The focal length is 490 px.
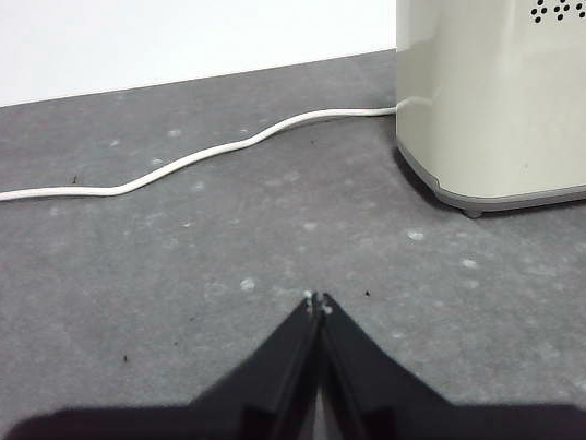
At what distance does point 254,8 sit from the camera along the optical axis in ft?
2.309

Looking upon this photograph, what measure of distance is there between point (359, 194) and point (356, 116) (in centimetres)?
16.9

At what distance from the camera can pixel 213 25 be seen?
70.5 centimetres

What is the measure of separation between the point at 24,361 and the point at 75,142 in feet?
1.095

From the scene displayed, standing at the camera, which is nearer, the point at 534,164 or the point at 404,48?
the point at 534,164

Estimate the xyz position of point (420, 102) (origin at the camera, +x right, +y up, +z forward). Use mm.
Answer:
(94, 87, 360)

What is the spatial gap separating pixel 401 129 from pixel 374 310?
0.187 meters

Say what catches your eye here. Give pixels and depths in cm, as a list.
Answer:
- toaster (528, 68): 28.7 cm

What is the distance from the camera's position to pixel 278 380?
0.087 meters

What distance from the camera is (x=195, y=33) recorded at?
2.317 feet

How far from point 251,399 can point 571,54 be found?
0.294m

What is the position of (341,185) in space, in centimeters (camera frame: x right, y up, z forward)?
(4.1, 3.0, 42.3)

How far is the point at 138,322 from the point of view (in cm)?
31.1

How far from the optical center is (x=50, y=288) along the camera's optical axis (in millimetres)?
351

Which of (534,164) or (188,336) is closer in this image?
(188,336)

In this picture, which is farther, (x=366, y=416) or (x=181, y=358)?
(x=181, y=358)

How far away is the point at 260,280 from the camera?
33.0 cm

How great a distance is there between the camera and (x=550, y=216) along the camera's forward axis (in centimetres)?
35.1
